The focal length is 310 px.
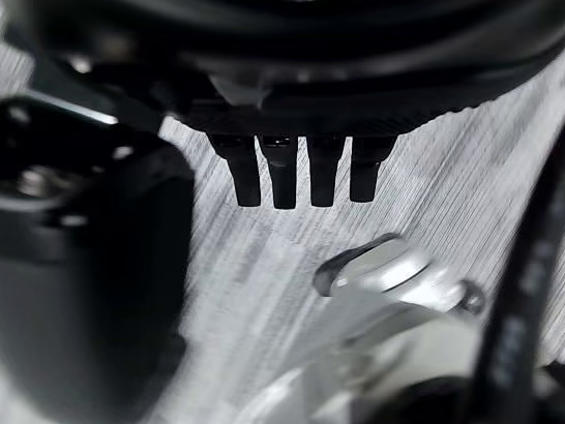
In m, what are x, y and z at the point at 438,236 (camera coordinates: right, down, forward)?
(0.295, 0.046, 0.577)

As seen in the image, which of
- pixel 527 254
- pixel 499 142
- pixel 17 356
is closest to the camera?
pixel 527 254

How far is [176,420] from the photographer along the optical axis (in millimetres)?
658

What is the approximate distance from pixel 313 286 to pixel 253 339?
0.545 feet

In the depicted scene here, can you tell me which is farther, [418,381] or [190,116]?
[418,381]

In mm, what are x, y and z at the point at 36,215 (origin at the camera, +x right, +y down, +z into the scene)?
(-60, 1, 80)

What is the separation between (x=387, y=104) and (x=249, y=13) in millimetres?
31

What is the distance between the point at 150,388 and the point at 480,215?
61.8 cm

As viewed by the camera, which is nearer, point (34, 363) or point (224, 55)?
point (224, 55)

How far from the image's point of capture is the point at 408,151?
56.1cm

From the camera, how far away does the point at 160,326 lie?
12.1cm

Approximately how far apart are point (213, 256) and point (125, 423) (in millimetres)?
476

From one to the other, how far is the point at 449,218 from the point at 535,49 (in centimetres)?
58.5

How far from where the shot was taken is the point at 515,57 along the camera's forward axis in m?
0.055

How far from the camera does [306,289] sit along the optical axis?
604 millimetres

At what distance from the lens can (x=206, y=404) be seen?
0.647 meters

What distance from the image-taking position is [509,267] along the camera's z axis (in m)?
0.053

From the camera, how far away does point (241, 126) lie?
0.075 meters

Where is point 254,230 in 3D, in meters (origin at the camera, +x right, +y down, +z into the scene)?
(-0.053, 0.035, 0.590)

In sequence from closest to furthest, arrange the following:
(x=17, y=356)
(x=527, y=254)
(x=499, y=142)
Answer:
(x=527, y=254)
(x=17, y=356)
(x=499, y=142)

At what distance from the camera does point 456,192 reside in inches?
22.26

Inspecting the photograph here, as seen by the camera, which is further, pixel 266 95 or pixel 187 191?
pixel 187 191
